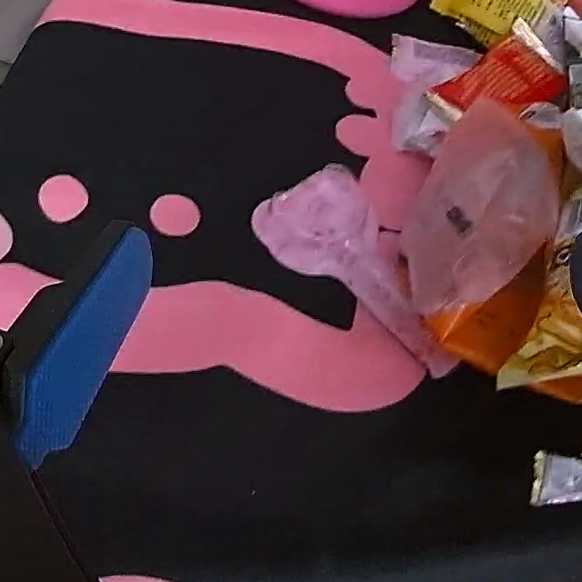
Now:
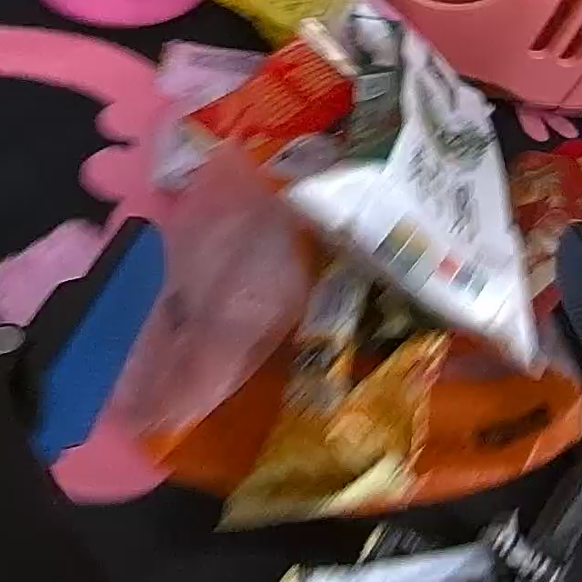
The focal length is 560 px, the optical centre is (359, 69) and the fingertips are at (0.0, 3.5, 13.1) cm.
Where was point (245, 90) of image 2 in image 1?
[478, 70]
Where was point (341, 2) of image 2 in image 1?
[541, 11]
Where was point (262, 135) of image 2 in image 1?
[503, 102]
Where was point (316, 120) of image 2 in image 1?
[543, 94]
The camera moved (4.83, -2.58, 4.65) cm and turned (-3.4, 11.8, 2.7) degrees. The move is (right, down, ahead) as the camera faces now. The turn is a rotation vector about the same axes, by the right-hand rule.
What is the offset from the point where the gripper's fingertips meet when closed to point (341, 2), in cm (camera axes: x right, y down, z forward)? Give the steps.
Match in image 1: (541, 11)
Lens distortion: too large to triangulate
Depth ≈ 27.6 cm
Right of the camera = (x − centre x) × depth / focal length = (341 − 359) × 27.6 / 560 = -0.9 cm
Down from the camera = (y − centre y) × depth / focal length = (2 − 69) × 27.6 / 560 = -3.3 cm
From the fingertips = (right, down, depth) − fingertips = (-0.9, -3.3, 27.6) − (0.0, 3.5, 13.1) = (-0.9, -6.8, 14.5) cm
Between the fingers? no
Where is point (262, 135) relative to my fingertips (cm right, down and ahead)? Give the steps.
Match in image 1: (503, 102)
Lens distortion: small
Corrected for the turn = (503, 102) rotated by (3.4, -11.8, -2.7) degrees = (385, 64)
Parallax in x = 385 − 262 = 123 px
Pixels from centre = 385 − 359 = 26 px
Depth = (focal length × move right − pixels from centre × move ahead) / parallax = (560 × 4.83 − 26 × 4.65) / 123 = (2704.8 − 120.9) / 123 = 2583.9 / 123 = 21.0 cm
Right of the camera = (x − centre x) × depth / focal length = (262 − 359) × 21.0 / 560 = -3.6 cm
Down from the camera = (y − centre y) × depth / focal length = (135 − 69) × 21.0 / 560 = 2.5 cm
From the fingertips = (right, down, depth) − fingertips = (-3.6, 2.5, 21.0) − (0.0, 3.5, 13.1) = (-3.6, -1.0, 7.9) cm
Between the fingers? no
